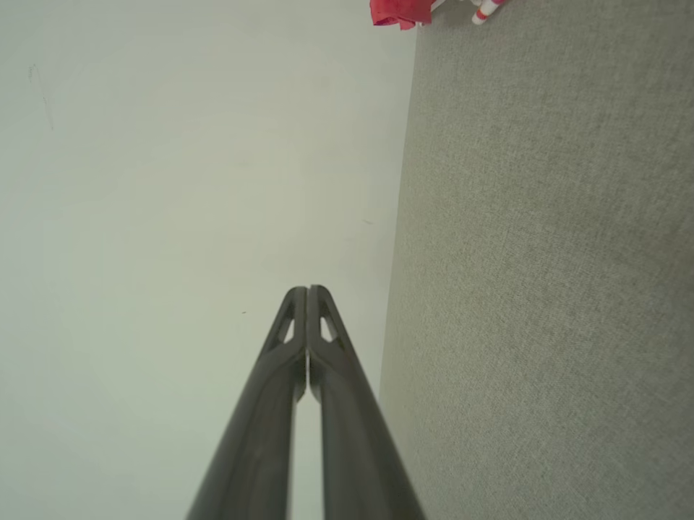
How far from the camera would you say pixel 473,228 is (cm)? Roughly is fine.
26 centimeters
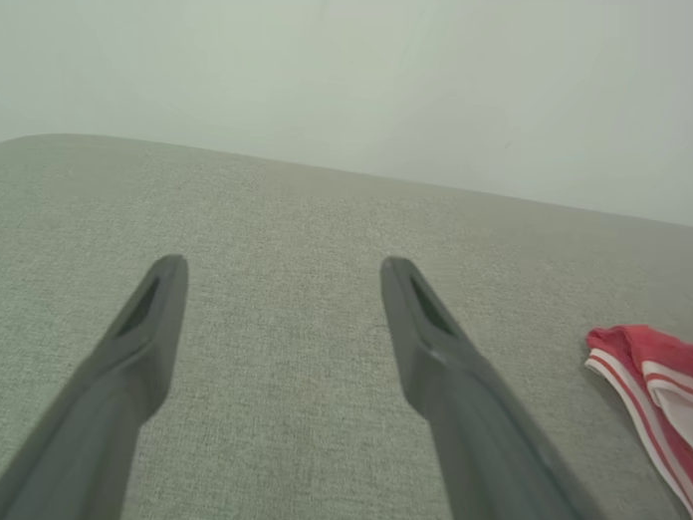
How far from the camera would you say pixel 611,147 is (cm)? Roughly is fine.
69 centimeters
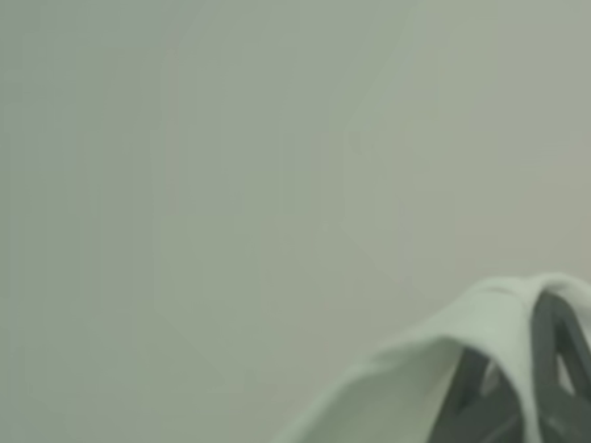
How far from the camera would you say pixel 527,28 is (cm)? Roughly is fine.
27 centimeters
